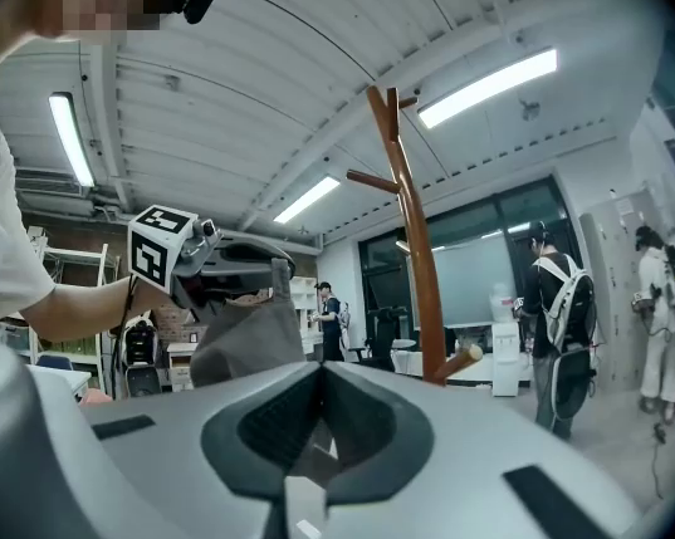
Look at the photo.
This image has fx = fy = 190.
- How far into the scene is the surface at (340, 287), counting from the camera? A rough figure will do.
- approximately 366 cm
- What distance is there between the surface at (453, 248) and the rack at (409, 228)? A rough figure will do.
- approximately 294 cm
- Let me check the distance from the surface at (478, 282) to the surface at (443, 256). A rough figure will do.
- approximately 65 cm
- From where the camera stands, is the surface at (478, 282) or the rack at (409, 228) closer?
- the rack at (409, 228)
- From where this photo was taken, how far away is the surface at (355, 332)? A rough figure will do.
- approximately 332 cm
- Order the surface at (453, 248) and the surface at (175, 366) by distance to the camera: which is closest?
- the surface at (175, 366)
